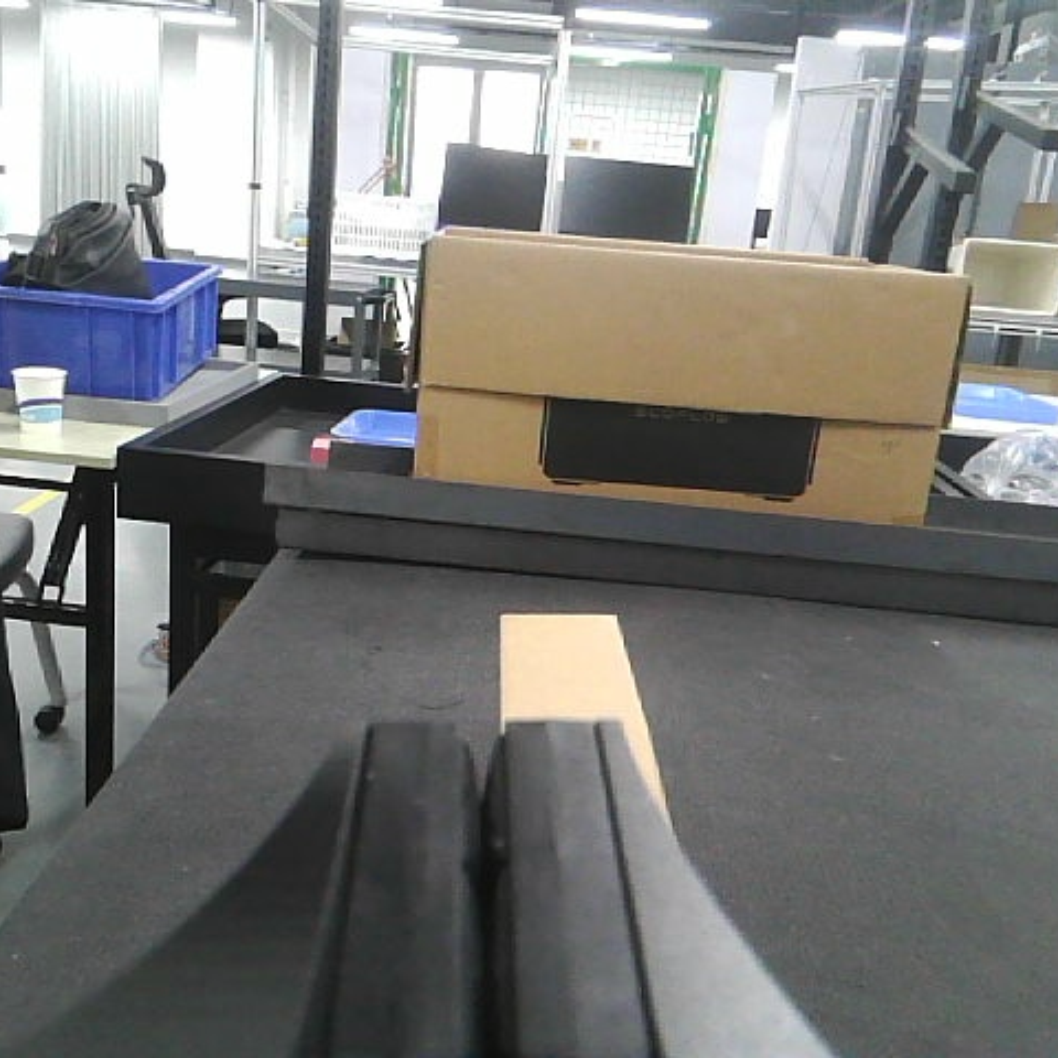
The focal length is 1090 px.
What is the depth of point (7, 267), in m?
1.894
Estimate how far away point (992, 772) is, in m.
0.677
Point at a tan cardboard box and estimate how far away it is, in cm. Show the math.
Position in the image: (843, 347)
Edge pixels: (420, 350), (949, 398)
Span in pixels = √((949 − 420)² + (398 − 350)²) = 531 px
Actual span ≈ 47.0 cm
Distance from the camera = focal length × actual span / span in pixels = 1090 × 47.0 / 531 = 96.5 cm
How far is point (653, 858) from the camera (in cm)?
8.6
